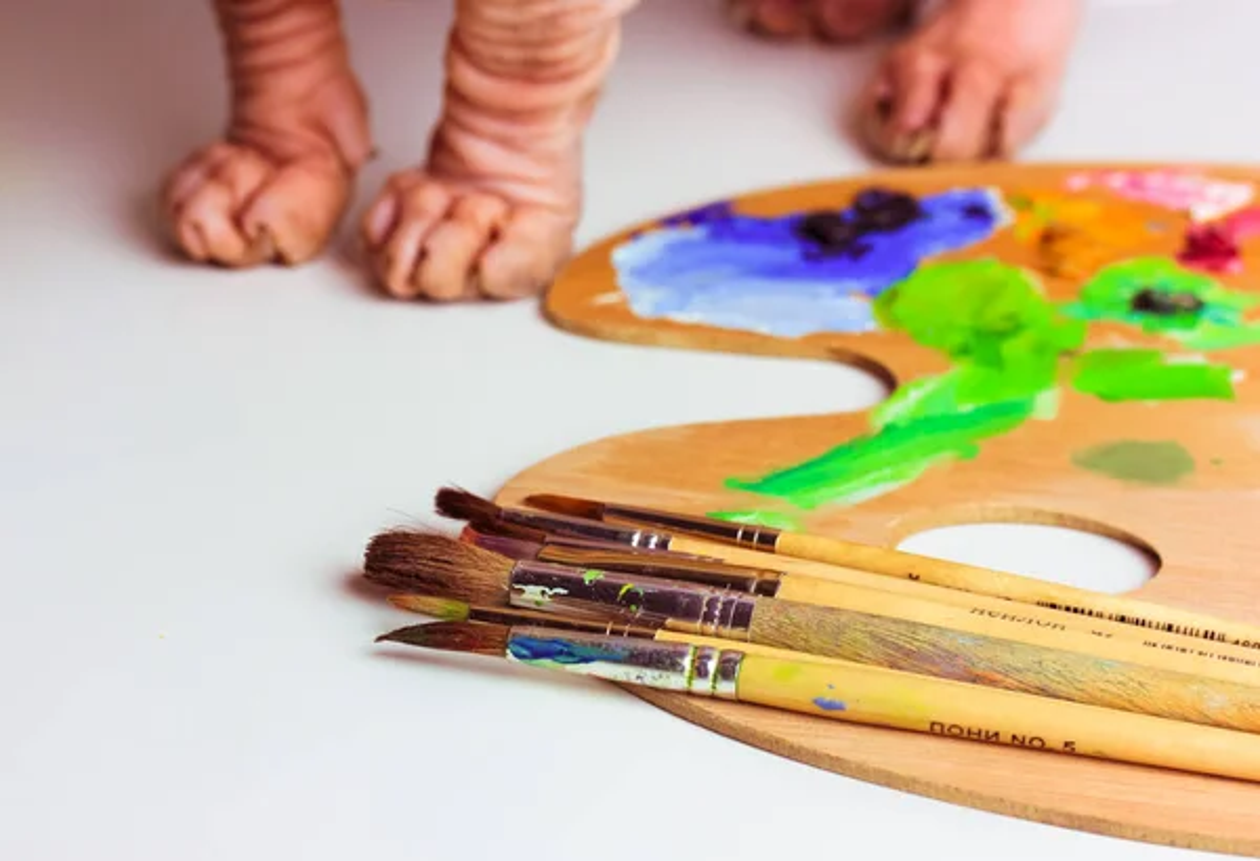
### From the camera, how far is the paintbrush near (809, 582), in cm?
38.2

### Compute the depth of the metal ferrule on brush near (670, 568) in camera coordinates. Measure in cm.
38.7

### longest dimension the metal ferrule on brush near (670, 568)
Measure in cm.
3.2

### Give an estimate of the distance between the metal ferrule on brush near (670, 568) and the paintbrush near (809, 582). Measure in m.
0.019

